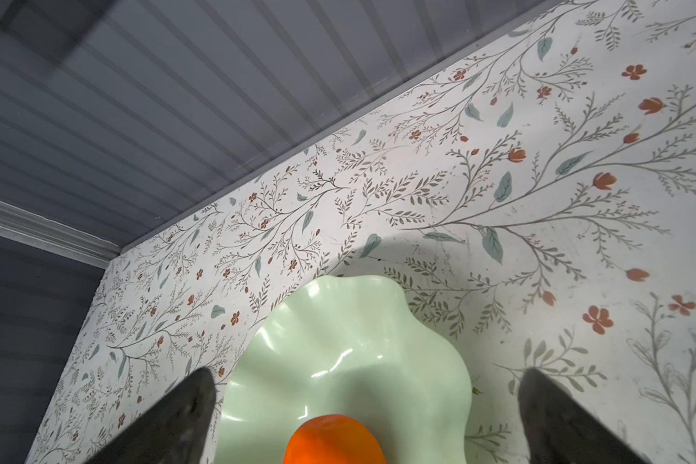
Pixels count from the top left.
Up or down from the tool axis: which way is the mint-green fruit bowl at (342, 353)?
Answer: down
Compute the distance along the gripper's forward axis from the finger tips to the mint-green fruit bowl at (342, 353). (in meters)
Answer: 0.144 m
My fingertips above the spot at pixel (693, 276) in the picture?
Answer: no
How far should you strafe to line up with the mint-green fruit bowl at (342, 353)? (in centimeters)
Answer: 2.2 cm to the left
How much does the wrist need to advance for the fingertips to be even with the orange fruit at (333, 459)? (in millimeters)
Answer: 50 mm
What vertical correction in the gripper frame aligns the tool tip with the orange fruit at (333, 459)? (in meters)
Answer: 0.142 m down
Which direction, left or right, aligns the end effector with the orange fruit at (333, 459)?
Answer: left
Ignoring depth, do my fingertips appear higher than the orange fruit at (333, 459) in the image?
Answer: yes
